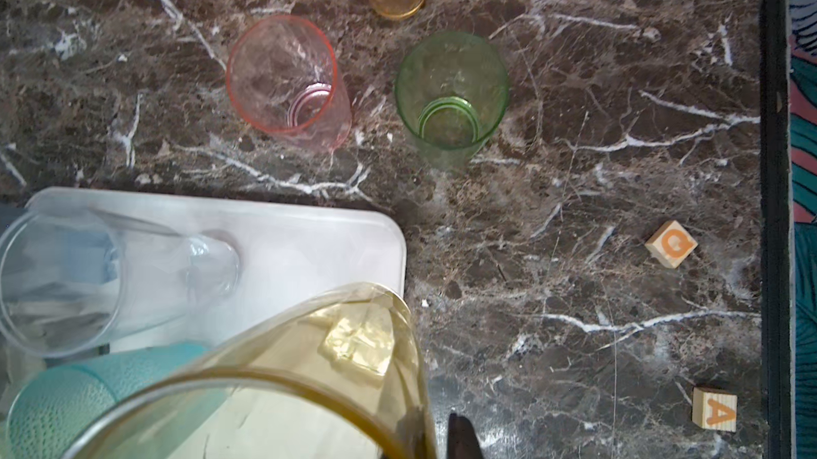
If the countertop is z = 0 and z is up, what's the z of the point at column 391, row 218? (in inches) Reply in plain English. Measured up from the countertop, the point at column 391, row 218 is at 0.6 inches.
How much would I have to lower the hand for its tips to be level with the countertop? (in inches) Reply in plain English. To bring its tips level with the countertop, the hand must descend 9.4 inches.
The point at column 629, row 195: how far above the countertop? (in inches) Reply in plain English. Relative to the countertop, the height of the point at column 629, row 195 is 0.0 inches.
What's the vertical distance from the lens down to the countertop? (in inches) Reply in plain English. The camera is 13.3 inches above the countertop.
